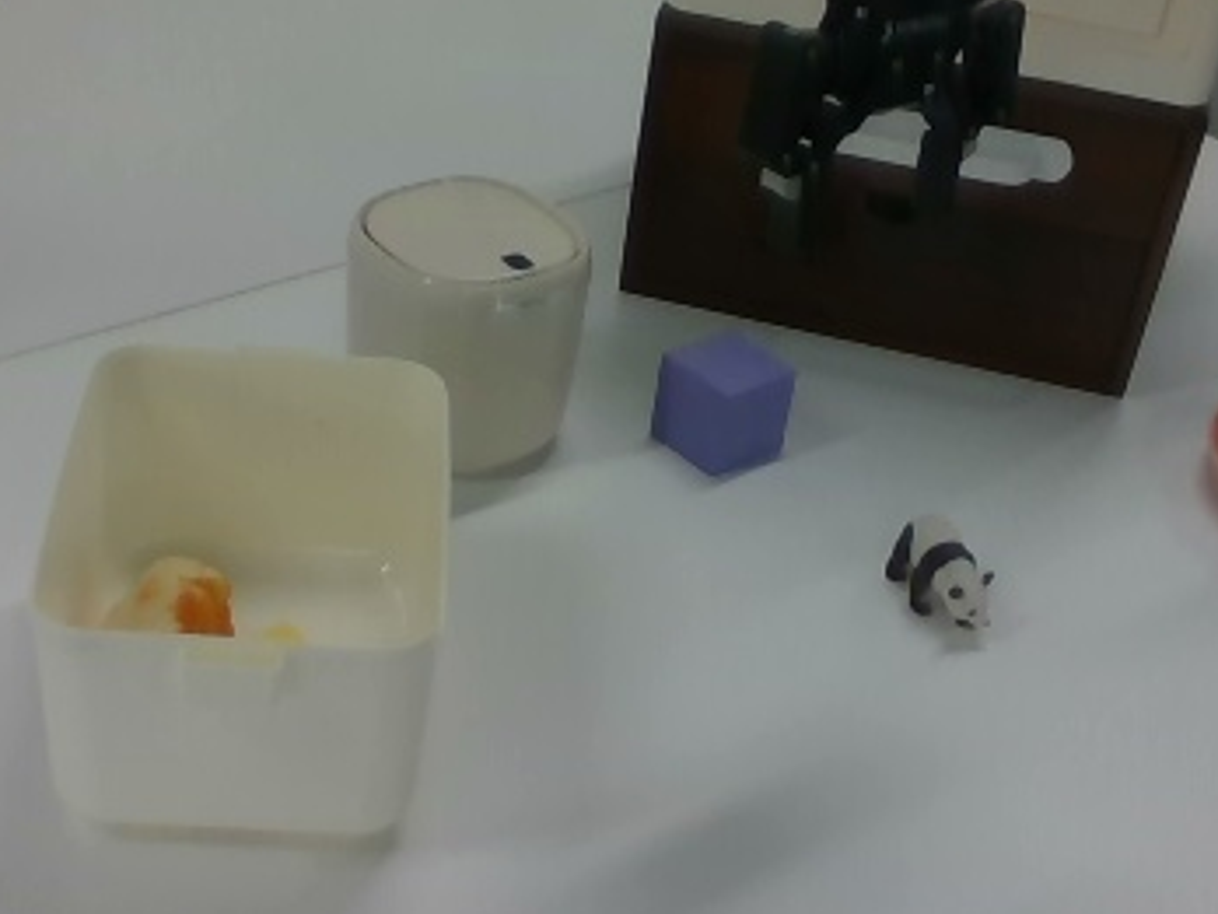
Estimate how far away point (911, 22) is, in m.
0.938
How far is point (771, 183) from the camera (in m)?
0.955
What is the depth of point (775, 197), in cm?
95.5
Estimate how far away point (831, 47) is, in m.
0.926
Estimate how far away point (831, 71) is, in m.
0.947
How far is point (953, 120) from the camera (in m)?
0.982
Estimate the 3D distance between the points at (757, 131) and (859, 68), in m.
0.052
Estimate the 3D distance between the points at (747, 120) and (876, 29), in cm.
6.8
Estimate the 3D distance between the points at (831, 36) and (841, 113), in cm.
3.4
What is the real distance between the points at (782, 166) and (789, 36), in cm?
5.7
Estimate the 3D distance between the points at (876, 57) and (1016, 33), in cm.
8.6
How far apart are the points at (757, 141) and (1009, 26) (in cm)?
13.9
